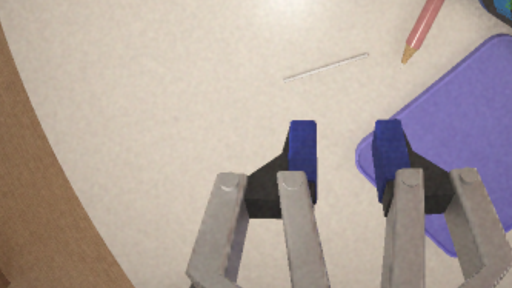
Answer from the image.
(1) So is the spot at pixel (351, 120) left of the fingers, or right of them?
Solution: right
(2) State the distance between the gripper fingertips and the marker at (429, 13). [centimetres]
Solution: around 25 centimeters
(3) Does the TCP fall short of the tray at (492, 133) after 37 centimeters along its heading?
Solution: no
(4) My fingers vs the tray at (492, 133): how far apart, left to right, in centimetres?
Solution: right by 19 centimeters
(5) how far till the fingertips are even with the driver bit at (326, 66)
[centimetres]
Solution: around 21 centimeters
